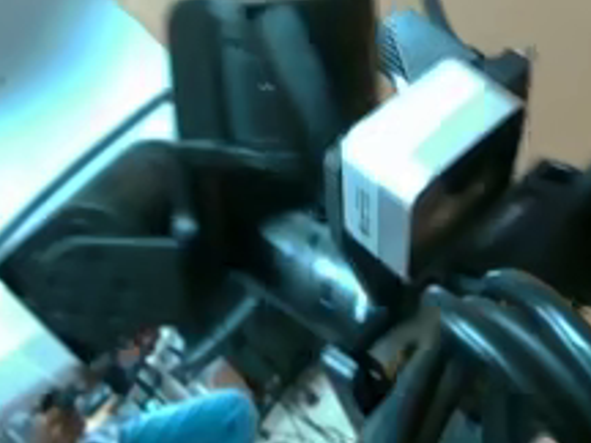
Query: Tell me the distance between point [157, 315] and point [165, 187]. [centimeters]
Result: 4.6
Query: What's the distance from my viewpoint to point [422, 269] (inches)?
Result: 9.0
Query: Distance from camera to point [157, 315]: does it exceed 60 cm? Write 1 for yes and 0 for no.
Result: 0
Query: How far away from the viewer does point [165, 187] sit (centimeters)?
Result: 32.6
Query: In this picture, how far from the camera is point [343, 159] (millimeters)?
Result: 209
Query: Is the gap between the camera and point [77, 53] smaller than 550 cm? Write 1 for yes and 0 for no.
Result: 1
